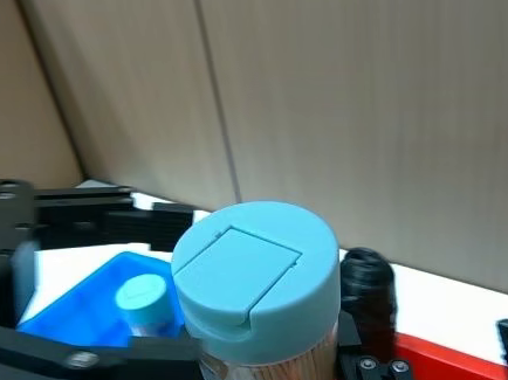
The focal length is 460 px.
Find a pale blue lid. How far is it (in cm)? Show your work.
Location: (254, 268)
Opposite edges: (175, 287), (339, 278)
Span in the image = √((339 − 175)² + (287 − 278)²) = 164 px
Physical span ≈ 4.1 cm
Distance from the camera = focal length × physical span ÷ span in the image = 460 × 4.1 ÷ 164 = 11.5 cm
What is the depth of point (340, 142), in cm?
51.2
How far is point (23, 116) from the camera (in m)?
0.79
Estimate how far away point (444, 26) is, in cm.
38.8
